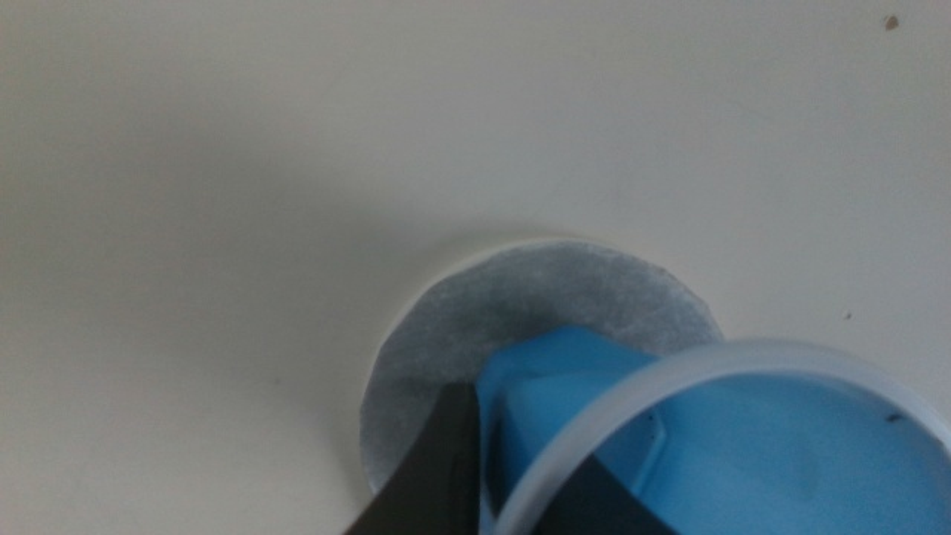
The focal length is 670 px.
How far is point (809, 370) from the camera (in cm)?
15.7
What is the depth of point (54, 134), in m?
0.133
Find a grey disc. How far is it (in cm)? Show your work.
Position in the image: (505, 335)
Opposite edges: (361, 404), (666, 271)
Apparent span = √((666 − 361)² + (404 − 271)²) = 333 px
Real span ≈ 7.3 cm
Depth = focal length × real span ÷ apparent span = 670 × 7.3 ÷ 333 = 14.7 cm
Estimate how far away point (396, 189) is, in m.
0.144
